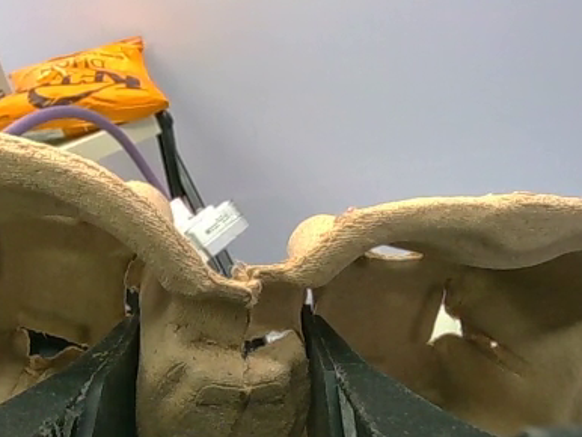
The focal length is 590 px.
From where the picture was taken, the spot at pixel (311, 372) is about 129 mm away.
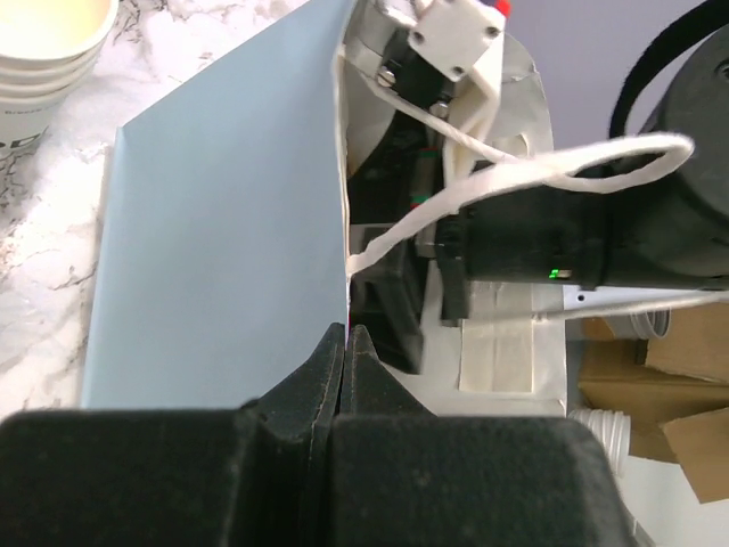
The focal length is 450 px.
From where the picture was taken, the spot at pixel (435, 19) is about 124 mm away.
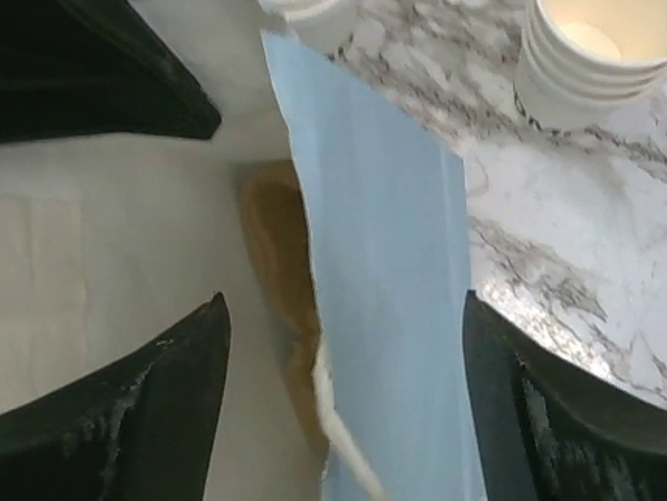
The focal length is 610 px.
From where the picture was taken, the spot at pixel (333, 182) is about 156 mm away.
